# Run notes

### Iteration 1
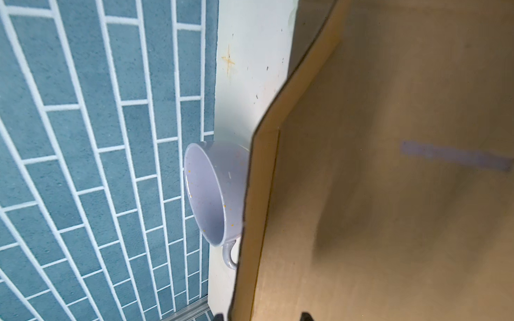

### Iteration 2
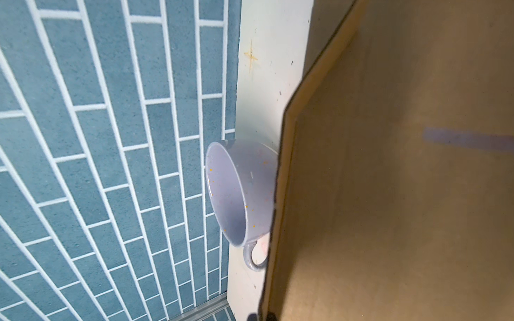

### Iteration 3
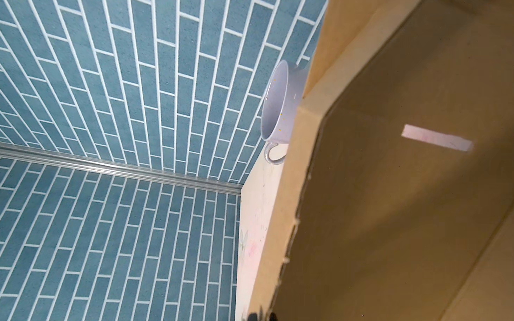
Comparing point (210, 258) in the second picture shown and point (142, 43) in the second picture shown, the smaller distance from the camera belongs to point (142, 43) in the second picture shown.
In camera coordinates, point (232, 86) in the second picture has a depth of four hundred eight millimetres.
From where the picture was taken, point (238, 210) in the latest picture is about nine hundred thirty millimetres away.
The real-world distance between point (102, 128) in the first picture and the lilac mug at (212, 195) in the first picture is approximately one hundred seventy-nine millimetres.
